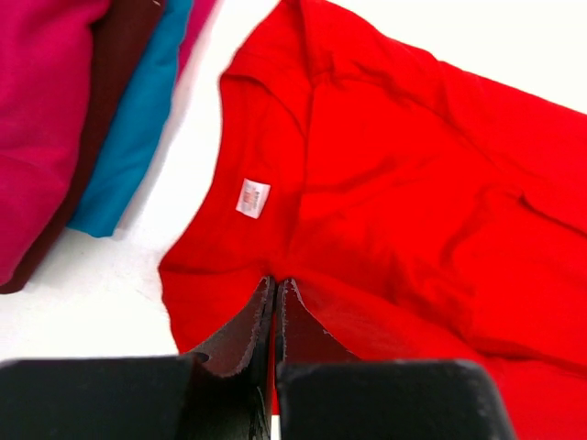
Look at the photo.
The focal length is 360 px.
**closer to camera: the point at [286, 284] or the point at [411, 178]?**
the point at [286, 284]

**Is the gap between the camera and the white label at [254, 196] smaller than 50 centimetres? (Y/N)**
Y

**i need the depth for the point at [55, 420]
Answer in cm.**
3.0 centimetres

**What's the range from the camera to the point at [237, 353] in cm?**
7.5 centimetres

